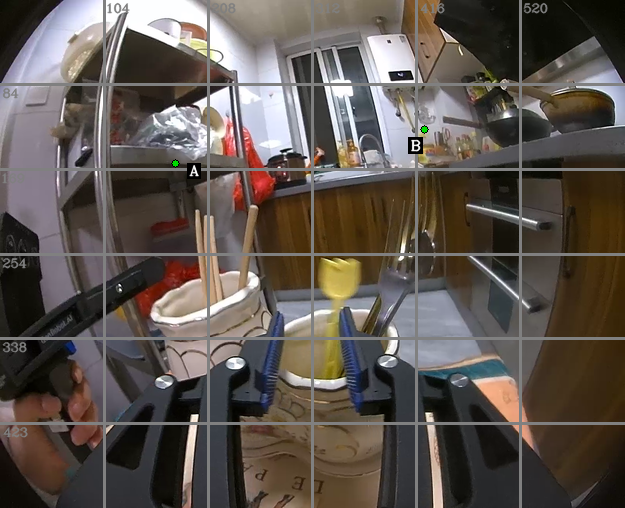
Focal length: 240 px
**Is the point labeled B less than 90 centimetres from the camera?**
nope

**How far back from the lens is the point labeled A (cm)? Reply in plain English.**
Looks like 46.6 centimetres.

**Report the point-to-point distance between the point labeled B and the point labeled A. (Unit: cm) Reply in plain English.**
~188.6 centimetres

